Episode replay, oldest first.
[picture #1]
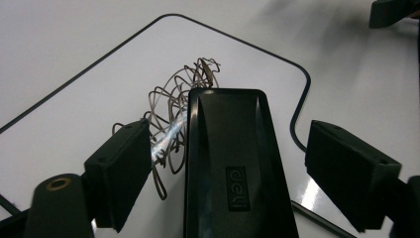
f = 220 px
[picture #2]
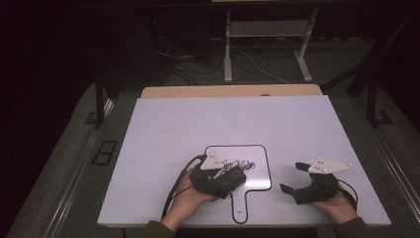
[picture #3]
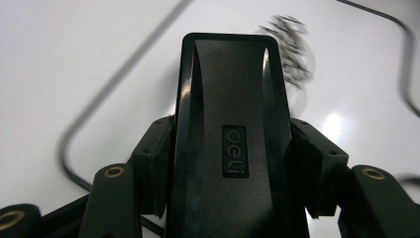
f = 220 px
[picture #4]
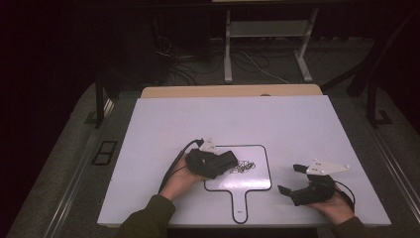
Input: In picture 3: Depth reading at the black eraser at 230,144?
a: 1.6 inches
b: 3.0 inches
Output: b
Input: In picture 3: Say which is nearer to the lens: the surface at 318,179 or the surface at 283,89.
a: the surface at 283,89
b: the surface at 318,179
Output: b
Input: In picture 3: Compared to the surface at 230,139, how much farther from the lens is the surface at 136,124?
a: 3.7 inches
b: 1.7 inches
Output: b
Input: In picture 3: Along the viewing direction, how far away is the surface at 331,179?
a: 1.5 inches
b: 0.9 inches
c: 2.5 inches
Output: c
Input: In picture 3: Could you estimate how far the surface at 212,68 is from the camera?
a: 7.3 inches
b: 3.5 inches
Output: b
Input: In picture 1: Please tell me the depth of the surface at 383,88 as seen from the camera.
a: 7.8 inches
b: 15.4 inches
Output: a
